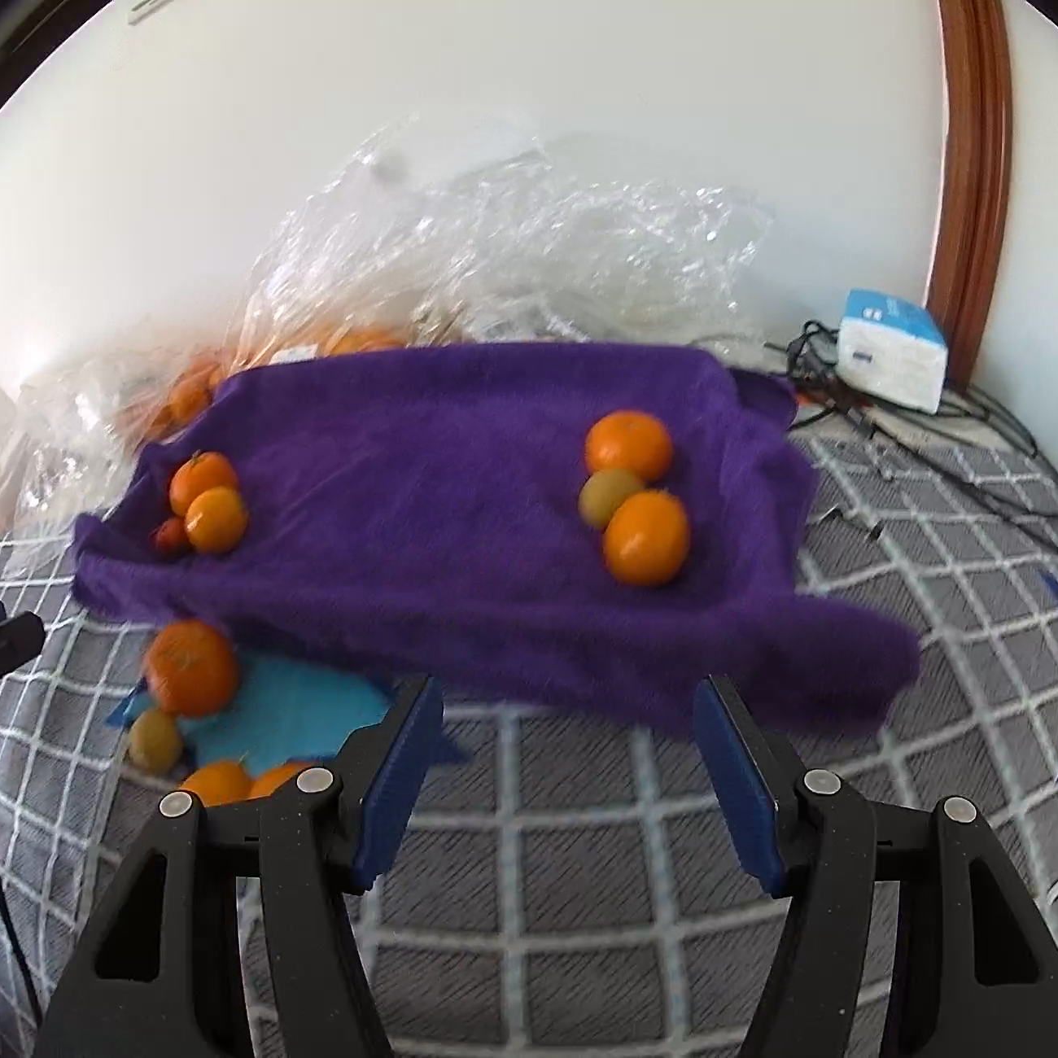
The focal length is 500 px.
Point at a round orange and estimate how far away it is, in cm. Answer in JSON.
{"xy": [646, 538], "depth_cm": 17.9}
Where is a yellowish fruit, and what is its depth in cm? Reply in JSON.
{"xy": [609, 487], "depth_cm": 20.4}
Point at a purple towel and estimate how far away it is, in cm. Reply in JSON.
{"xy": [411, 487], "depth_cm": 24.1}
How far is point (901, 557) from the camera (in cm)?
18.7
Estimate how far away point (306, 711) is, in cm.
16.1
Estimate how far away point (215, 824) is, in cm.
6.0
